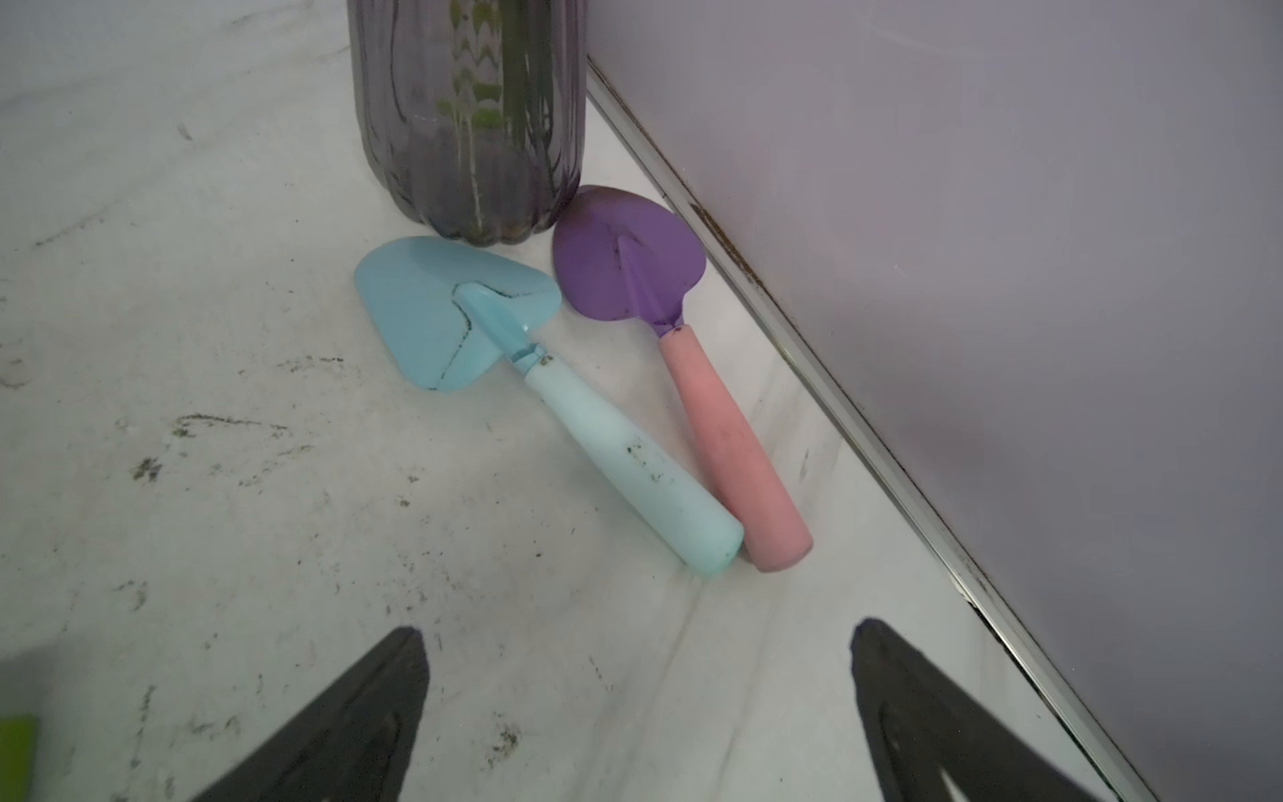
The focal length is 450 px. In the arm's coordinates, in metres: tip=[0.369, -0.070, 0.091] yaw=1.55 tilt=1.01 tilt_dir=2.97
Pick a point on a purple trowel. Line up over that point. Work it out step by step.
Purple trowel: pixel (693, 388)
Spot straight below the gripper: (583, 658)
Gap right in the picture ≈ 0.038 m
Gap up in the picture ≈ 0.095 m
Picture right, in the arm's axes = (cos(yaw), sin(yaw)) = (cos(1.55), sin(1.55)) = (0.021, 1.000)
Picture up, in the arm's axes = (-sin(yaw), cos(yaw)) = (-1.000, 0.021)
Move = gap right × picture right + gap up × picture up = 0.038 × (0.021, 1.000) + 0.095 × (-1.000, 0.021) = (-0.094, 0.040) m
Goal = tip + move = (0.369, -0.070) + (-0.094, 0.040) = (0.275, -0.030) m
Distance to move = √((-0.094)² + 0.040²) = 0.102 m
Lined up before moving (within 0.02 m)? 0.102 ≥ 0.02, so no
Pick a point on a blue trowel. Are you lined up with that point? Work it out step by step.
Blue trowel: pixel (555, 396)
Spot straight below the gripper: (583, 658)
Gap right in the picture ≈ -0.020 m
Gap up in the picture ≈ 0.083 m
Picture right, in the arm's axes = (cos(yaw), sin(yaw)) = (cos(1.55), sin(1.55)) = (0.021, 1.000)
Picture up, in the arm's axes = (-sin(yaw), cos(yaw)) = (-1.000, 0.021)
Move = gap right × picture right + gap up × picture up = -0.020 × (0.021, 1.000) + 0.083 × (-1.000, 0.021) = (-0.083, -0.018) m
Goal = tip + move = (0.369, -0.070) + (-0.083, -0.018) = (0.286, -0.088) m
Distance to move = √((-0.083)² + (-0.018)²) = 0.085 m
Lined up (within 0.02 m)? 0.085 ≥ 0.02, so no
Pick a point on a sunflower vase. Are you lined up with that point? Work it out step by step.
Sunflower vase: pixel (472, 117)
Spot straight below the gripper: (583, 658)
Gap right in the picture ≈ -0.071 m
Gap up in the picture ≈ 0.202 m
Picture right, in the arm's axes = (cos(yaw), sin(yaw)) = (cos(1.55), sin(1.55)) = (0.021, 1.000)
Picture up, in the arm's axes = (-sin(yaw), cos(yaw)) = (-1.000, 0.021)
Move = gap right × picture right + gap up × picture up = -0.071 × (0.021, 1.000) + 0.202 × (-1.000, 0.021) = (-0.203, -0.067) m
Goal = tip + move = (0.369, -0.070) + (-0.203, -0.067) = (0.166, -0.137) m
Distance to move = √((-0.203)² + (-0.067)²) = 0.214 m
Lined up (within 0.02 m)? 0.214 ≥ 0.02, so no
